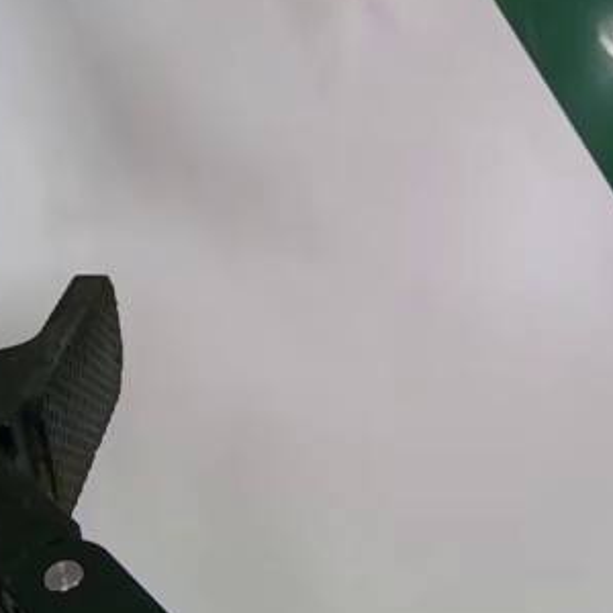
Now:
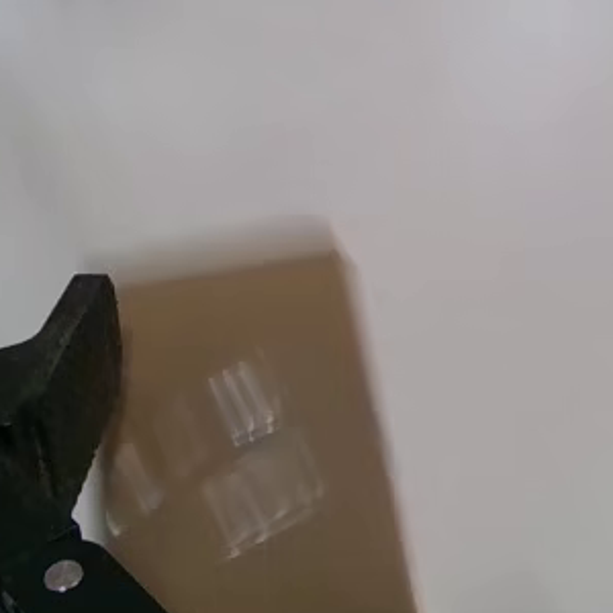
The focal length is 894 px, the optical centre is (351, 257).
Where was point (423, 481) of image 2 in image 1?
out of view
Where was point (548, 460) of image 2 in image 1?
out of view
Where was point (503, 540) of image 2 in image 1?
out of view
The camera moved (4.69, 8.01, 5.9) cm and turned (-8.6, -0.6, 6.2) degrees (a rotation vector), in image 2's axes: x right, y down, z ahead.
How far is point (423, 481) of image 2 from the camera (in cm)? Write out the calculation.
Match in image 1: out of view, so can't triangulate
Depth by eye ≈ 39.9 cm
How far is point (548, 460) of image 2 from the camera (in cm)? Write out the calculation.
Match in image 1: out of view, so can't triangulate
Depth by eye ≈ 40.3 cm
